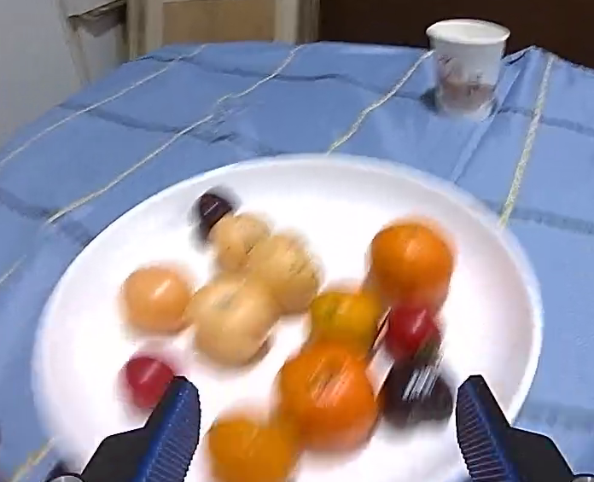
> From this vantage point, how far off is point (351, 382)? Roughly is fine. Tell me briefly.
0.20 m from the camera.
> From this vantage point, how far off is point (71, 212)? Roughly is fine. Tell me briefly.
0.40 m from the camera.
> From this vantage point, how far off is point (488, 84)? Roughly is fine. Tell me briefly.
0.45 m from the camera.
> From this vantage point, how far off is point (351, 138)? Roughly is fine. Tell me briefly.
0.46 m from the camera.
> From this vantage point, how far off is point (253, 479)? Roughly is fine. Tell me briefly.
0.19 m from the camera.
